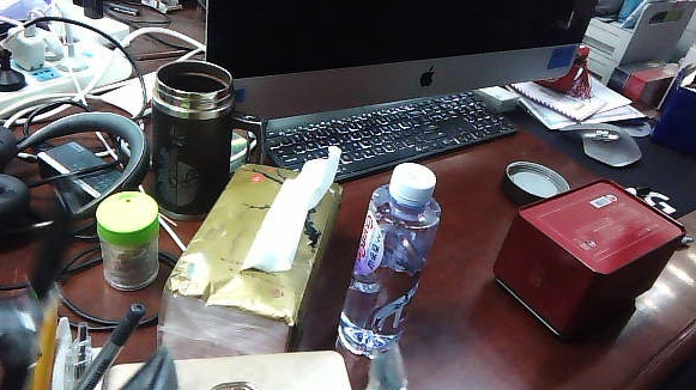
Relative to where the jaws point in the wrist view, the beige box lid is 225 mm down.
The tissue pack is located 351 mm from the end effector's fingertips.
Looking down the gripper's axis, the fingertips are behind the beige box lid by 157 mm.
